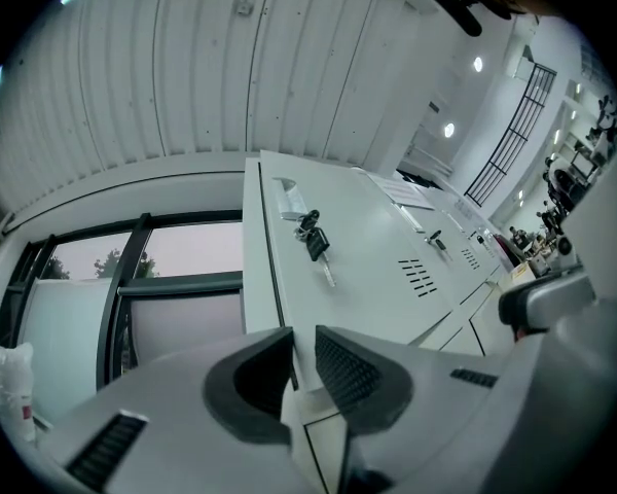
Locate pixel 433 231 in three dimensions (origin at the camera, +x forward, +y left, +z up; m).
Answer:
(0.331, -0.314, 0.043)

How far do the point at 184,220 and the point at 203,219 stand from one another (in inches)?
6.91

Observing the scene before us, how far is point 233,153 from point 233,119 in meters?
0.282

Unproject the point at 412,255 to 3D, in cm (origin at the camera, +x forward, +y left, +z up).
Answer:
(24.3, -18.3, -1.4)

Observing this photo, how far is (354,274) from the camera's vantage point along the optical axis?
0.188 m

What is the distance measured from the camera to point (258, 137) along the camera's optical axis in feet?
3.718

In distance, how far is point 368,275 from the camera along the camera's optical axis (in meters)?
0.192

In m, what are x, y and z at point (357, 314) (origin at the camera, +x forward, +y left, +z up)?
(0.153, -0.053, -0.072)

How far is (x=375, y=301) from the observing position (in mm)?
169

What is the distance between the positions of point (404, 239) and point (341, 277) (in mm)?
177

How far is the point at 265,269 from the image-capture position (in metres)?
0.165

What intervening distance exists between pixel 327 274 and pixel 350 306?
4.3cm

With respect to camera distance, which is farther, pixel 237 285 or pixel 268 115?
pixel 268 115

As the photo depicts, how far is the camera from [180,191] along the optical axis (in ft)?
3.248

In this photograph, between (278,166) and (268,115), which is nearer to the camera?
(278,166)

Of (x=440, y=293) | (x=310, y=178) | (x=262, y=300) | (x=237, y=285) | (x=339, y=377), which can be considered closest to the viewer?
(x=339, y=377)

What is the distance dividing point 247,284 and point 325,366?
4.22 inches

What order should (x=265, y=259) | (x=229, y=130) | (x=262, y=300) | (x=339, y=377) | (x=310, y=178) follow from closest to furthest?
(x=339, y=377)
(x=262, y=300)
(x=265, y=259)
(x=310, y=178)
(x=229, y=130)

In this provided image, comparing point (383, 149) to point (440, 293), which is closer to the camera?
point (440, 293)

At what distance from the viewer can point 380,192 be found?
15.14 inches

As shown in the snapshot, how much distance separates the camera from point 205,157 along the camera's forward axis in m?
1.046

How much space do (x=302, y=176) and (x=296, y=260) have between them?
22.6cm

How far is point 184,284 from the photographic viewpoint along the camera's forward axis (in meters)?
0.744
